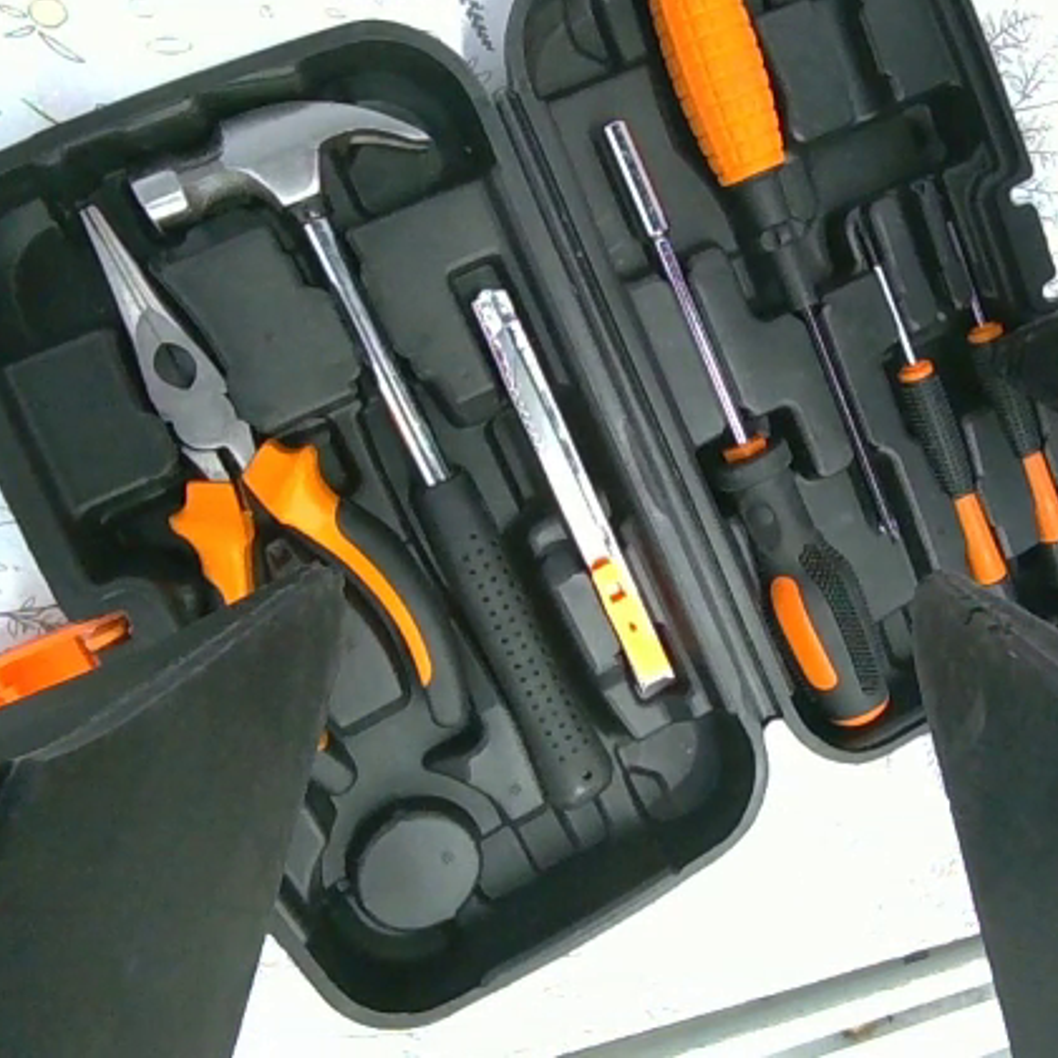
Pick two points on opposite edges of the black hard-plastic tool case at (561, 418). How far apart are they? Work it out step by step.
Real size ≈ 24.6 cm
Endpoints: (389, 23), (741, 832)
Size in pixels = √((741 - 389)² + (832 - 23)²) = 882 px
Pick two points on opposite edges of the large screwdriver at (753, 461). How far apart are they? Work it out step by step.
Real size ≈ 19.7 cm
Endpoints: (605, 127), (869, 721)
Size in pixels = √((869 - 605)² + (721 - 127)²) = 650 px
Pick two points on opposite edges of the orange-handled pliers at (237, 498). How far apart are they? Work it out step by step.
Real size ≈ 3.6 cm
Endpoints: (189, 543), (295, 446)
Size in pixels = √((295 - 189)² + (543 - 446)²) = 144 px
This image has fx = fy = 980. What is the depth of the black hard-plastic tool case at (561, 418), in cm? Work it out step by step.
Depth = focal length · real size / size in pixels = 980 · 24.6 / 882 = 27.3 cm
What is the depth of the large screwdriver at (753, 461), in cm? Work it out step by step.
Depth = focal length · real size / size in pixels = 980 · 19.7 / 650 = 29.7 cm
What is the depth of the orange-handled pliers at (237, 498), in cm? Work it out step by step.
Depth = focal length · real size / size in pixels = 980 · 3.6 / 144 = 24.5 cm
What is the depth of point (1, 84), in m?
0.247
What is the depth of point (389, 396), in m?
0.262
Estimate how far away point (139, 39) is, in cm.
25.6
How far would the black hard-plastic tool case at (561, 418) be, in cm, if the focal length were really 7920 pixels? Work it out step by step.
Depth = focal length · real size / size in pixels = 7920 · 24.6 / 882 = 220.9 cm
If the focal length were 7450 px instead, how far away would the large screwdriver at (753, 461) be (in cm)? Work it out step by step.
Depth = focal length · real size / size in pixels = 7450 · 19.7 / 650 = 225.8 cm
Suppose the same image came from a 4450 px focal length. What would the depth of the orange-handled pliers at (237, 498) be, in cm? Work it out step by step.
Depth = focal length · real size / size in pixels = 4450 · 3.6 / 144 = 111.2 cm
